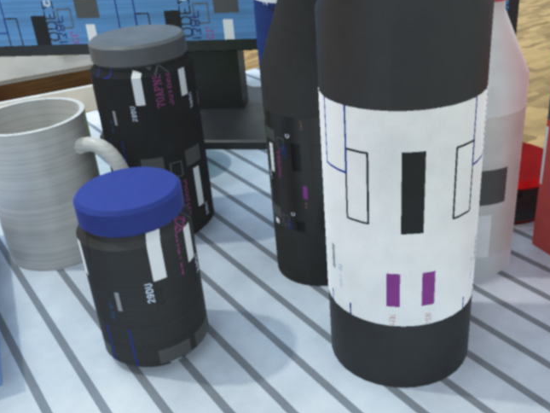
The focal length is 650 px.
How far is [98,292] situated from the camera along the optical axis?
0.34 m

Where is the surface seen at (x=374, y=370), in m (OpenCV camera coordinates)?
(0.051, 0.085, 0.335)

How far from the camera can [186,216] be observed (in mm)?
346

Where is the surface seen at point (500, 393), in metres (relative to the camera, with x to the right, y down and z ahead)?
(0.114, 0.094, 0.325)

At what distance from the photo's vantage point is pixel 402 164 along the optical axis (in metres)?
0.28

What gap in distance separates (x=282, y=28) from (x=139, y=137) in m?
0.14

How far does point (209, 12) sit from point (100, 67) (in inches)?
9.84

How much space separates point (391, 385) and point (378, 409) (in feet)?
0.06

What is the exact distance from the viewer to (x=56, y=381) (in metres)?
0.36

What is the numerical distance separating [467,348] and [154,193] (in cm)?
18.8

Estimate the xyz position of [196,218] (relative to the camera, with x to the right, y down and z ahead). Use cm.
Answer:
(-5.8, 0.9, 48.4)

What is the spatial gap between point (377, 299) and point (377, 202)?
0.172 ft

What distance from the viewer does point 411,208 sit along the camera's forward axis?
0.29 m

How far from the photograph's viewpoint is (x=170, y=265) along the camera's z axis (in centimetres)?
33.6

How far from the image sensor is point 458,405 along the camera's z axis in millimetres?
320

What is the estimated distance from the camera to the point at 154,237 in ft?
1.07

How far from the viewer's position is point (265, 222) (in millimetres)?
502
